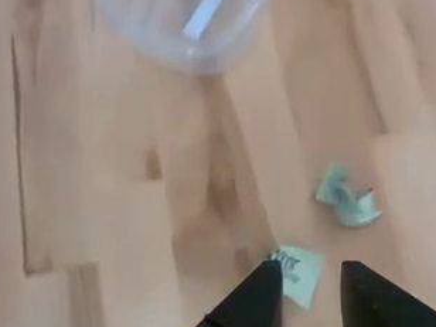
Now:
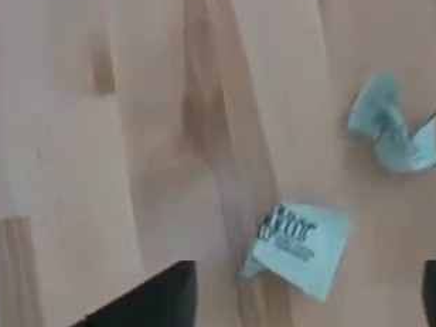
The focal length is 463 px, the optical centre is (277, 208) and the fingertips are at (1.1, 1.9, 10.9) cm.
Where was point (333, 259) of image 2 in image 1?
[312, 282]
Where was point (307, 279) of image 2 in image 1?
[297, 294]
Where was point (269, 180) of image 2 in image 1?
[268, 233]
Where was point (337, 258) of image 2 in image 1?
[315, 281]
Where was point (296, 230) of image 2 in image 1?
[287, 263]
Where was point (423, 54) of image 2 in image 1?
[361, 152]
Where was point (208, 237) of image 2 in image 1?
[227, 272]
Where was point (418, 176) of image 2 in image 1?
[363, 227]
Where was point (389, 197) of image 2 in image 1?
[346, 241]
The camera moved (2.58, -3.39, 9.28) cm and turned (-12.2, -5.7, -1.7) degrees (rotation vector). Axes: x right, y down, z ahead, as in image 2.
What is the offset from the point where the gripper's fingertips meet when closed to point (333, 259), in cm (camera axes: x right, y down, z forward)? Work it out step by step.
In image 1: (312, 282)
Lens distortion: small
With the camera's turn undone = (312, 282) rotated by (12.2, 5.7, 1.7) degrees = (358, 185)
Disparity in y = 185 - 259 = -74 px
Pixels from centre = 185 - 208 = -23 px
Depth = (focal length * move down - pixels from centre * move ahead) / disparity = (463 * (-3.39) - (-23) * 9.28) / (-74) = (-1569.57 - (-213.44)) / (-74) = -1356.13 / (-74) = 18.3 cm
Right of the camera = (x - centre x) * depth / focal length = (333 - 277) * 18.3 / 463 = 2.2 cm
Down from the camera = (y - centre y) * depth / focal length = (259 - 208) * 18.3 / 463 = 2.0 cm
Offset = (right, down, depth) - fingertips = (2.2, 2.0, 18.3) - (1.1, 1.9, 10.9) = (1.1, 0.1, 7.4) cm
If I closed now, would that point be between the fingertips? no
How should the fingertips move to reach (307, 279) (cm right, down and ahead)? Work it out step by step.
In image 1: (297, 294)
Lens distortion: small
With the camera's turn undone = (297, 294) rotated by (12.2, 5.7, 1.7) degrees = (342, 196)
Disparity in y = 196 - 279 = -83 px
Pixels from centre = 196 - 208 = -12 px
Depth = (focal length * move down - pixels from centre * move ahead) / disparity = (463 * (-3.39) - (-12) * 9.28) / (-83) = (-1569.57 - (-111.36)) / (-83) = -1458.21 / (-83) = 17.6 cm
Right of the camera = (x - centre x) * depth / focal length = (307 - 277) * 17.6 / 463 = 1.1 cm
Down from the camera = (y - centre y) * depth / focal length = (279 - 208) * 17.6 / 463 = 2.7 cm
Offset = (right, down, depth) - fingertips = (1.1, 2.7, 17.6) - (1.1, 1.9, 10.9) = (0.0, 0.8, 6.7) cm
If I closed now, would that point be between the fingertips? no
